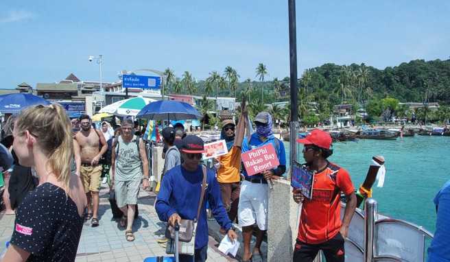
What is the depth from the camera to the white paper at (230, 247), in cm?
331.8
